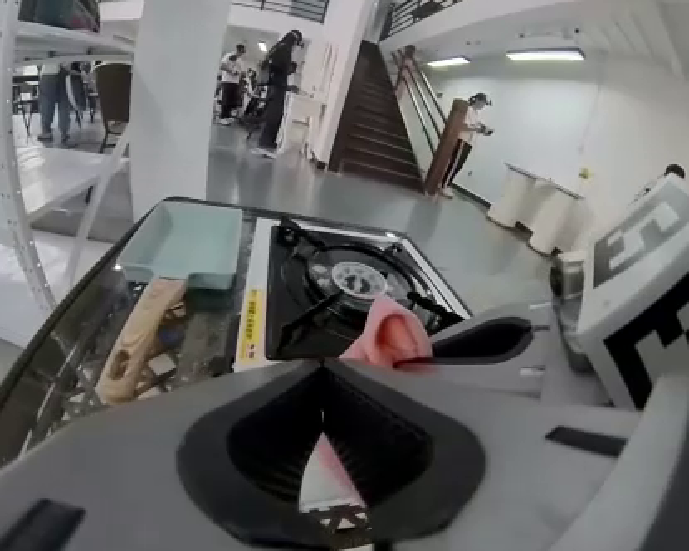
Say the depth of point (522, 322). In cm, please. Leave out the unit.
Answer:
15
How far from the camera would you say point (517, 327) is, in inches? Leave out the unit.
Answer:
6
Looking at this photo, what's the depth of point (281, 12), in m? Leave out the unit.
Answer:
3.40
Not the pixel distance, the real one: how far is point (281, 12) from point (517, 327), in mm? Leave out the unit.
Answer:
6502
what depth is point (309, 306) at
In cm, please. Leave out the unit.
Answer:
24
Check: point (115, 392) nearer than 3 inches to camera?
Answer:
no
